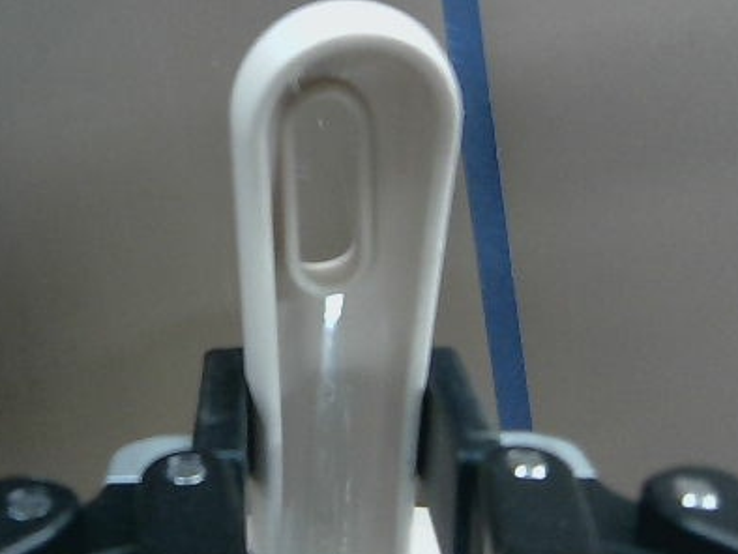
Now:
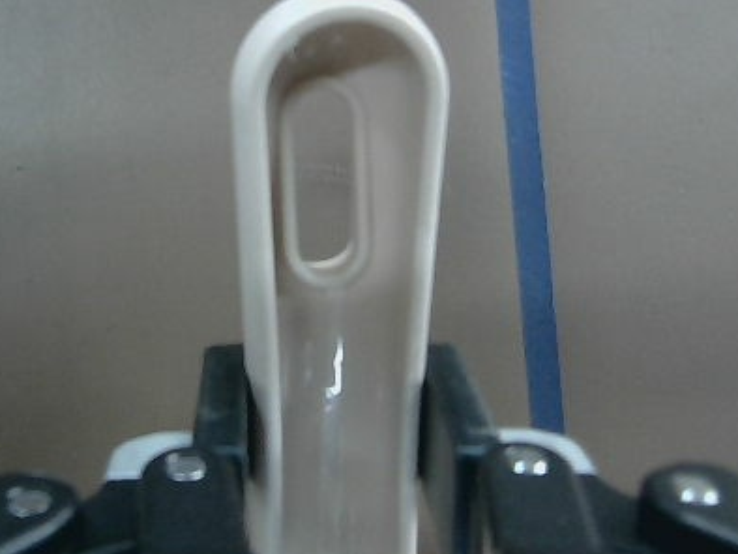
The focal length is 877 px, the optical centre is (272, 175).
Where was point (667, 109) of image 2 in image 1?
[625, 59]
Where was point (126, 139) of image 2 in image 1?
[61, 157]
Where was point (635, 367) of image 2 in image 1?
[597, 319]
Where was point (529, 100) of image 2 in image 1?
[479, 66]
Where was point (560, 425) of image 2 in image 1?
[525, 381]
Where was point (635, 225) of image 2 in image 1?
[594, 182]
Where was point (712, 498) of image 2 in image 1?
on the gripper
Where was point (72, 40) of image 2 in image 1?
out of view
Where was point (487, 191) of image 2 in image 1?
hidden
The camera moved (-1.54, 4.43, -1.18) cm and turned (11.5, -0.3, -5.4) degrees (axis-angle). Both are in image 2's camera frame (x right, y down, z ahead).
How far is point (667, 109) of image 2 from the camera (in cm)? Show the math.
In image 1: (625, 59)
Lens distortion: small
With the camera's turn undone = (625, 59) rotated by (-11.5, 0.3, 5.4) degrees = (631, 269)
Disparity in y = 269 − 109 = 160 px
Pixels from centre = 269 − 175 = 94 px
Depth = (focal length × move down − pixels from centre × move ahead) ÷ disparity = (877 × 4.43 − 94 × (-1.18)) ÷ 160 = (3885.11 − (-110.92)) ÷ 160 = 3996.03 ÷ 160 = 25.0 cm
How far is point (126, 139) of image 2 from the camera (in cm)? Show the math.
In image 1: (61, 157)
Lens distortion: small
With the camera's turn undone = (61, 157) rotated by (-11.5, 0.3, 5.4) degrees = (57, 314)
Disparity in y = 314 − 139 = 175 px
Pixels from centre = 314 − 175 = 139 px
Depth = (focal length × move down − pixels from centre × move ahead) ÷ disparity = (877 × 4.43 − 139 × (-1.18)) ÷ 175 = (3885.11 − (-164.02)) ÷ 175 = 4049.13 ÷ 175 = 23.1 cm
